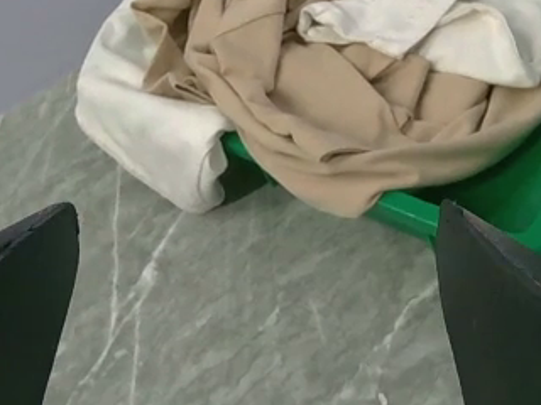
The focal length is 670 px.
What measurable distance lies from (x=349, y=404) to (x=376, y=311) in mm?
53

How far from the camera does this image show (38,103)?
63.1cm

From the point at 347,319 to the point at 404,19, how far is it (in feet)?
0.630

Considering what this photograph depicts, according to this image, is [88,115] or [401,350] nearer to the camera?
[401,350]

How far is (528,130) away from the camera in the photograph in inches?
14.59

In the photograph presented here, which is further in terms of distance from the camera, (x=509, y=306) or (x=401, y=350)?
(x=401, y=350)

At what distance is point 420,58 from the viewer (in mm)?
407

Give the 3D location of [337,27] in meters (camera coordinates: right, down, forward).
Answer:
(0.043, -0.114, 0.424)

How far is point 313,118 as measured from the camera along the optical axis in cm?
39.6

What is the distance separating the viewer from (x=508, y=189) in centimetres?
38.5

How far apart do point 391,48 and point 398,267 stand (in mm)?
135

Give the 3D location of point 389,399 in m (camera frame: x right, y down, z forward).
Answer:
(0.062, 0.101, 0.352)

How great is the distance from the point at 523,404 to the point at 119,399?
35.6 centimetres

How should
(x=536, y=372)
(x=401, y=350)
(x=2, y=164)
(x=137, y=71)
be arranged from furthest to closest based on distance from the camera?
1. (x=2, y=164)
2. (x=137, y=71)
3. (x=401, y=350)
4. (x=536, y=372)

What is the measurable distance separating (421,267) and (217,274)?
0.133 meters

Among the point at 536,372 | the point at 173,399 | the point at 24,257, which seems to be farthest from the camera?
the point at 173,399

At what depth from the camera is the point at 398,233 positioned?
401 mm

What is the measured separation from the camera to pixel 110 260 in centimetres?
48.3

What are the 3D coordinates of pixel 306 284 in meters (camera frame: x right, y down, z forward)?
(0.022, 0.049, 0.408)

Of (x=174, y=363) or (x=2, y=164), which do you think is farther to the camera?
(x=2, y=164)

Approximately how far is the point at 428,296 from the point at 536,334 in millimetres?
286

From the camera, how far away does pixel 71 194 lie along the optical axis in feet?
1.768

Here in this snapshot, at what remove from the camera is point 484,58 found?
394mm
